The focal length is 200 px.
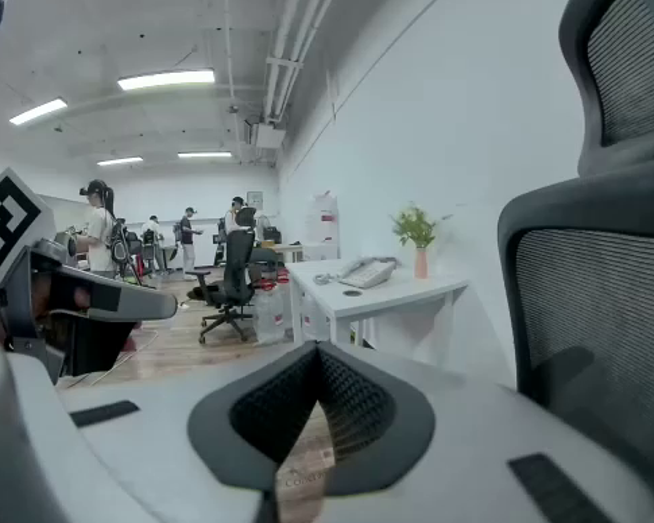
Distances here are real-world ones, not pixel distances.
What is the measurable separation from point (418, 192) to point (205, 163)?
6.071m

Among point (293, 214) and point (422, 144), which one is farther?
point (293, 214)

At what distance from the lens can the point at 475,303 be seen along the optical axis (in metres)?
0.728

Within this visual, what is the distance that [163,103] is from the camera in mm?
2419

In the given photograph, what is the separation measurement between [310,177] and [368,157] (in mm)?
1541

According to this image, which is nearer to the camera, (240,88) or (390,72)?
(390,72)

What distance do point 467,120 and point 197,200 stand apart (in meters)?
6.083

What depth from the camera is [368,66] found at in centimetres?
112.1

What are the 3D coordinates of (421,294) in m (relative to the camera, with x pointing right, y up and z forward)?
(0.328, -0.118, 0.677)

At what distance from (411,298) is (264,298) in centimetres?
149.1

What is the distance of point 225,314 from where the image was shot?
201.3cm

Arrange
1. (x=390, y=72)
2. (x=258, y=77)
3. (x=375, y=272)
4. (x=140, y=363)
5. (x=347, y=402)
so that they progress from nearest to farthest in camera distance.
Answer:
(x=347, y=402)
(x=375, y=272)
(x=390, y=72)
(x=140, y=363)
(x=258, y=77)

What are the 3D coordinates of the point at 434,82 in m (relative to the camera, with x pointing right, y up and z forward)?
(0.531, 0.833, 0.698)

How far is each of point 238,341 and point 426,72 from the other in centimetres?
249.4

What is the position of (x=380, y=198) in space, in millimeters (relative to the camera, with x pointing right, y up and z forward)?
(360, 410, 1283)

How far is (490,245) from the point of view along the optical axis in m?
0.650

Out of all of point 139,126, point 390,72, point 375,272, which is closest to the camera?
point 375,272

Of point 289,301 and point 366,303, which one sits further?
point 289,301

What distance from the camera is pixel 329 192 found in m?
1.960

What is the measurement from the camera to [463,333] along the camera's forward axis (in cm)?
78.6

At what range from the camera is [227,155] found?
14.623ft

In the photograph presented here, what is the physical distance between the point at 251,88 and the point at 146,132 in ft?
9.788

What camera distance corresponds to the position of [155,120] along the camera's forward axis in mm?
2826
